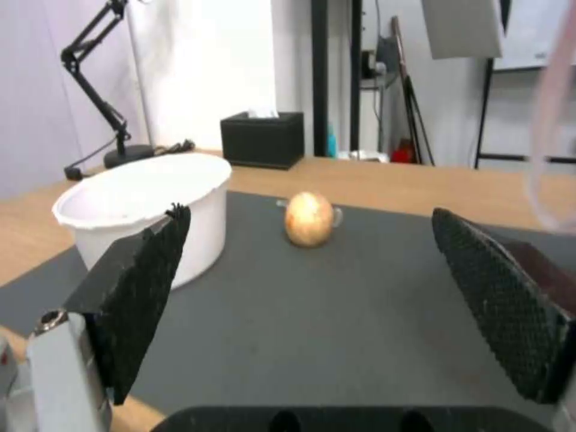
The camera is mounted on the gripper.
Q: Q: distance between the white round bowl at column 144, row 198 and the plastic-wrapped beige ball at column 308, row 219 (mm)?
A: Approx. 289 mm
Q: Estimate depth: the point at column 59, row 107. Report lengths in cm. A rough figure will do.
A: Approx. 106 cm
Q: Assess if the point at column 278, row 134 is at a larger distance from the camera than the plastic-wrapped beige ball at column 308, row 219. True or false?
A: True
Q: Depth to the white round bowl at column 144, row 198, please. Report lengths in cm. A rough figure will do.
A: Approx. 50 cm
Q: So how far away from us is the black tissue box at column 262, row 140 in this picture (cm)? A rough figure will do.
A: Approx. 75 cm
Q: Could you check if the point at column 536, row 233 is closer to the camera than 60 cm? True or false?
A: True
